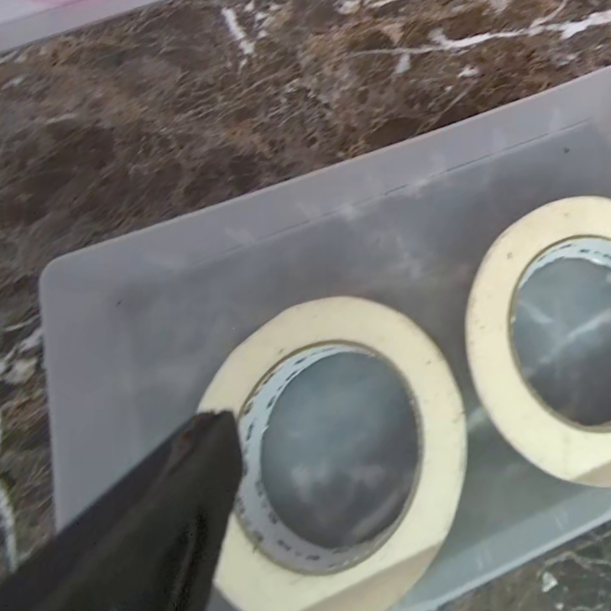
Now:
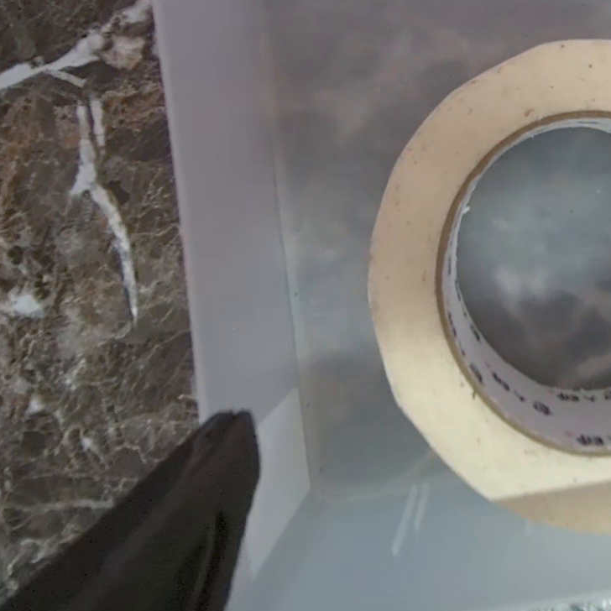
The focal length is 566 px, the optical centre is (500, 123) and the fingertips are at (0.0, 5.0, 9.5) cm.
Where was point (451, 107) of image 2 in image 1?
[233, 360]
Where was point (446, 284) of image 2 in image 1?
[244, 484]
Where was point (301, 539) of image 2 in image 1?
out of view
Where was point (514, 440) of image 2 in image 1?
[282, 576]
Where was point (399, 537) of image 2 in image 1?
out of view
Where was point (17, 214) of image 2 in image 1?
out of view
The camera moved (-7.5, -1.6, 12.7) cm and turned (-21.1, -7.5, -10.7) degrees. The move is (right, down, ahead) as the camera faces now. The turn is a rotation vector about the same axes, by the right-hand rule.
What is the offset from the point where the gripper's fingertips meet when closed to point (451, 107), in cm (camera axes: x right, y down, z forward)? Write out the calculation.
In image 1: (233, 360)
Lens distortion: small
Corrected for the turn = (233, 360) rotated by (21.1, 7.5, 10.7) degrees = (316, 94)
Shift in x = 316 − 451 = -135 px
Pixels from centre = 316 − 500 = -184 px
Depth = (focal length × move right − pixels from centre × move ahead) / shift = (566 × (-7.5) − (-184) × 12.7) / (-135) = (-4245 − (-2336.8)) / (-135) = -1908.2 / (-135) = 14.1 cm
Right of the camera = (x − centre x) × depth / focal length = (451 − 500) × 14.1 / 566 = -1.2 cm
Down from the camera = (y − centre y) × depth / focal length = (107 − 123) × 14.1 / 566 = -0.4 cm
Offset = (right, down, depth) − fingertips = (-1.2, -0.4, 14.1) − (0.0, 5.0, 9.5) = (-1.2, -5.4, 4.6) cm
Would the fingertips close on that exact spot? no
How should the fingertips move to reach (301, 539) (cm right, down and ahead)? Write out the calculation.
In image 1: out of view, so can't triangulate
Depth by eye ≈ 15.7 cm
Right of the camera ≈ -5.5 cm
Down from the camera ≈ 10.8 cm
Offset = (right, down, depth) − fingertips = (-5.5, 10.8, 15.7) − (0.0, 5.0, 9.5) = (-5.5, 5.8, 6.2) cm
Would the fingertips close on that exact spot? no
